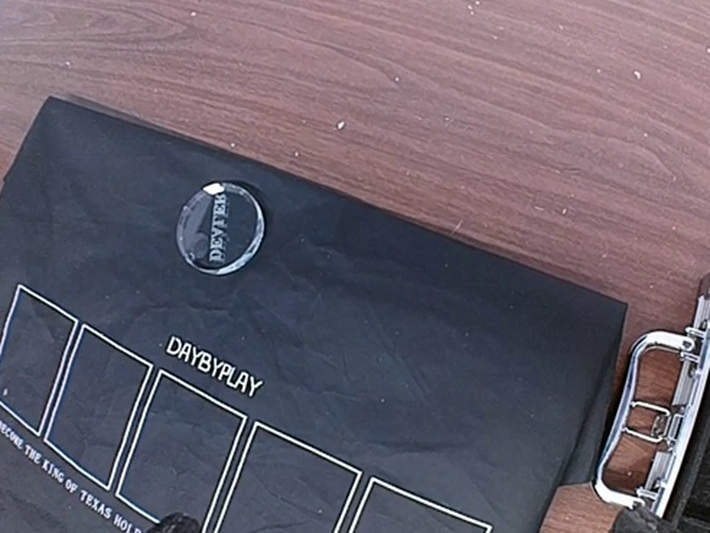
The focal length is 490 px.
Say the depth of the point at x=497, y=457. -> 241mm
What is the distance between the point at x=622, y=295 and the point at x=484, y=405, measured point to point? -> 111mm
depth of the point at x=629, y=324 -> 261mm
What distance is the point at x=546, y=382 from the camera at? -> 247mm
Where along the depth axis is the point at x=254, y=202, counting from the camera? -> 317mm
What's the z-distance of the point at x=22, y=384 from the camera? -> 316mm
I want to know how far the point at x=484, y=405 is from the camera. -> 252mm
